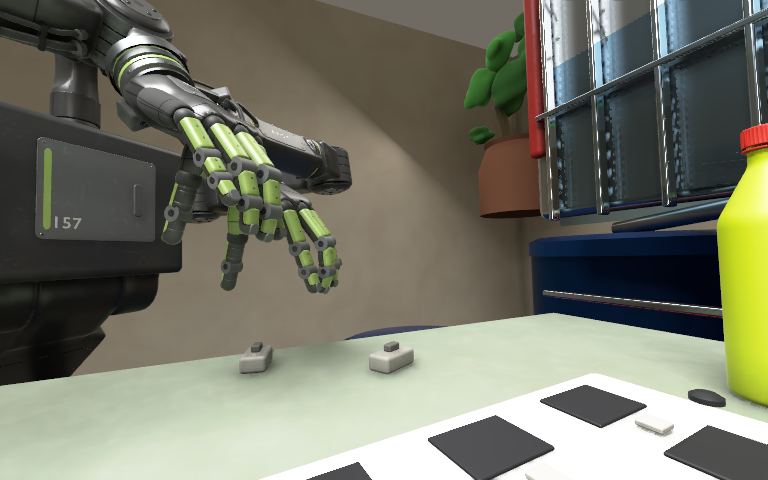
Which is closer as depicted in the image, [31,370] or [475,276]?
[31,370]

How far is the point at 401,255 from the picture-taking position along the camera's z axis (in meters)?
2.279

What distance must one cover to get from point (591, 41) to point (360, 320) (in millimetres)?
1778

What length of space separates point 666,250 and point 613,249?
14.0cm

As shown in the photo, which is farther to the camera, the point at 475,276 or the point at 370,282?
the point at 475,276

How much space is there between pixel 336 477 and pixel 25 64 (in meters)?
2.340

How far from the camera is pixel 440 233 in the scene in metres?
2.417

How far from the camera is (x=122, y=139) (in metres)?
0.563

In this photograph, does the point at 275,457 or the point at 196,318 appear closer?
the point at 275,457

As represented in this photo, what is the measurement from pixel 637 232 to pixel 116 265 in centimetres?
142.9

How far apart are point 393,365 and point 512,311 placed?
2559 mm

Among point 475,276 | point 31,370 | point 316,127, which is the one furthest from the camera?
point 475,276

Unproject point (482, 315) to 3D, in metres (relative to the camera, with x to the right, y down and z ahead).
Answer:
(0.748, 0.573, 2.533)

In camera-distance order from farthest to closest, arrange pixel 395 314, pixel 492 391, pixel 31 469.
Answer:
pixel 395 314, pixel 492 391, pixel 31 469

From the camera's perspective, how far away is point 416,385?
1.032 feet

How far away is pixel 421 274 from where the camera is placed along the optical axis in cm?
233.6

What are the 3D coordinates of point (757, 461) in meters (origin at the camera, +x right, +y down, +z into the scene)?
(0.150, 0.089, 0.134)

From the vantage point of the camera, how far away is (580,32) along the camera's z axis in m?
0.911

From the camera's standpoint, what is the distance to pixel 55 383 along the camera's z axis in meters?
0.343

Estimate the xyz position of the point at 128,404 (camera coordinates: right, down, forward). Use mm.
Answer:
(-221, 142, 289)

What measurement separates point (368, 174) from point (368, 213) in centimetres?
26.0

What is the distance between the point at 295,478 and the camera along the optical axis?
13.4 cm

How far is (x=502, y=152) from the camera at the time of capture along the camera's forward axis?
4.886ft
